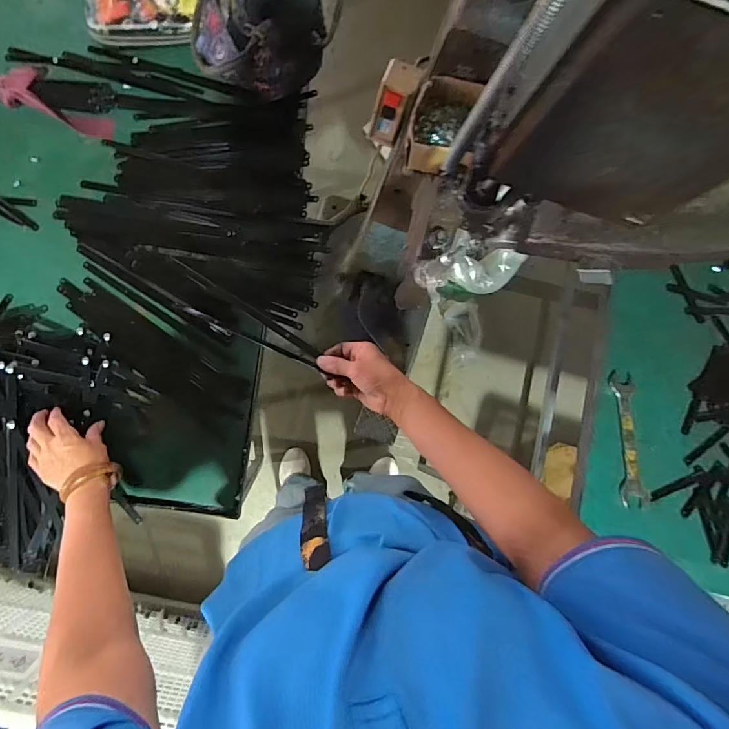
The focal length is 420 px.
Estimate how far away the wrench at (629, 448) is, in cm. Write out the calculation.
Edges: (617, 370), (636, 508)
True size across the view ≈ 21.4 cm
Apparent size = √((636 - 617)² + (508 - 370)²) = 139 px
Depth = focal length · true size / apparent size = 420 · 21.4 / 139 = 64.7 cm
